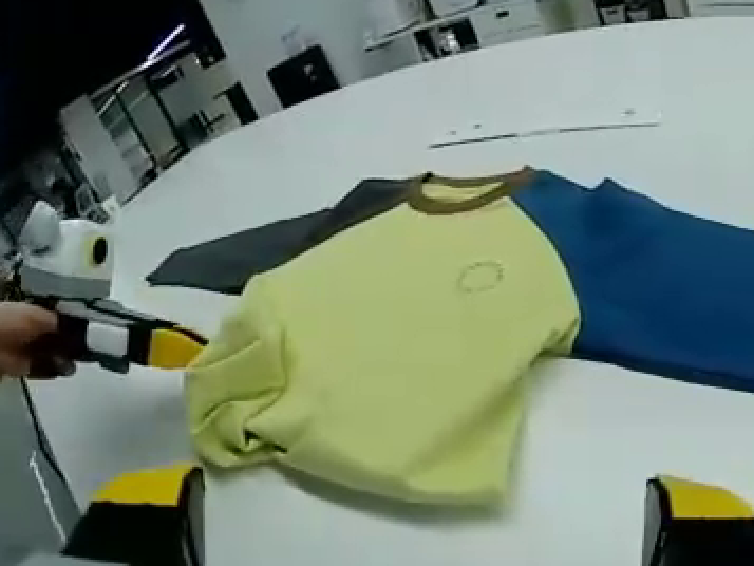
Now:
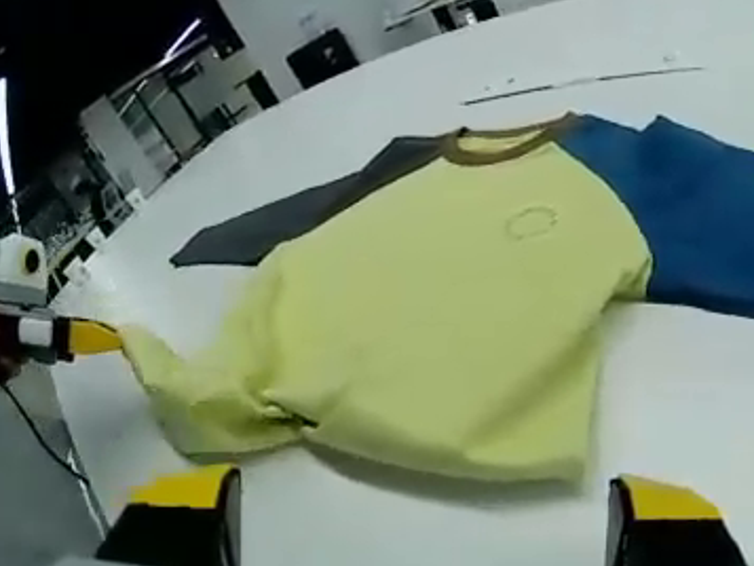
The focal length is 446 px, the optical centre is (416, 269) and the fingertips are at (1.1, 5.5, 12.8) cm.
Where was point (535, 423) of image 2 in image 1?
[465, 459]
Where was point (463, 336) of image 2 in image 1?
[411, 381]
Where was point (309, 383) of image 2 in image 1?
[281, 412]
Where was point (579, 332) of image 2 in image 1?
[509, 382]
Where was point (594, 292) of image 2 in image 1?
[525, 347]
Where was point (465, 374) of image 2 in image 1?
[410, 414]
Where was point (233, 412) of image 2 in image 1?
[218, 434]
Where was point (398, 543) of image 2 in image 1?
[350, 552]
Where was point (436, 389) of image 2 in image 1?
[385, 426]
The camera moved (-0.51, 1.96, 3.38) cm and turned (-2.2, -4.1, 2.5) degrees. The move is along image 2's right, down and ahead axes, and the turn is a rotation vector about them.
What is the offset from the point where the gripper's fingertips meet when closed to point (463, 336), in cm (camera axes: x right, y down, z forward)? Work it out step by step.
Match in image 1: (411, 381)
Lens distortion: small
Corrected for the turn = (411, 381) rotated by (2.2, 4.1, -2.5) degrees = (447, 363)
Shift in y = 363 - 336 = 27 px
Pixels from centre = 363 - 269 = 94 px
Depth = (focal length * move down - pixels from centre * move ahead) / shift = (446 * 1.96 - 94 * 3.38) / 27 = (874.16 - 317.72) / 27 = 556.44 / 27 = 20.6 cm
Right of the camera = (x - centre x) * depth / focal length = (463 - 416) * 20.6 / 446 = 2.2 cm
Down from the camera = (y - centre y) * depth / focal length = (336 - 269) * 20.6 / 446 = 3.1 cm
From the fingertips = (right, down, depth) - fingertips = (2.2, 3.1, 20.6) - (1.1, 5.5, 12.8) = (1.1, -2.4, 7.8) cm
Between the fingers? no
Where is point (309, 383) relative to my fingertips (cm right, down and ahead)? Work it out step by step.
Match in image 1: (281, 412)
Lens distortion: too large to triangulate
Depth by eye ≈ 20.5 cm
Right of the camera ≈ -5.1 cm
Down from the camera ≈ 5.5 cm
From the fingertips = (right, down, depth) - fingertips = (-5.1, 5.5, 20.5) - (1.1, 5.5, 12.8) = (-6.2, 0.0, 7.7) cm
Between the fingers? no
